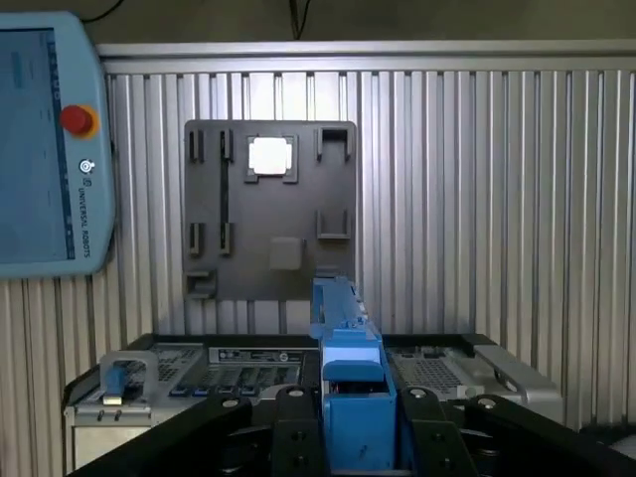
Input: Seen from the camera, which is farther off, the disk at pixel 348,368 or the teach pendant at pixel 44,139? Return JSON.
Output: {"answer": "teach pendant"}
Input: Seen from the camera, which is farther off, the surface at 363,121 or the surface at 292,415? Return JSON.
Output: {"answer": "surface at 363,121"}
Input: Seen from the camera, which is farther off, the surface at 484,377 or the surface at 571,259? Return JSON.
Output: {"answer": "surface at 571,259"}
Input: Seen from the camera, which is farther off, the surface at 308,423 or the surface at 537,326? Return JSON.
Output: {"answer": "surface at 537,326"}
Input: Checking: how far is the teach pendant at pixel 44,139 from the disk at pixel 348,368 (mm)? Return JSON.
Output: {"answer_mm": 477}
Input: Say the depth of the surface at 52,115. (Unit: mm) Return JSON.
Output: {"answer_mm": 436}
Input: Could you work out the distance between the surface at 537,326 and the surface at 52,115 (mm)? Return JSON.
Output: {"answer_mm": 630}
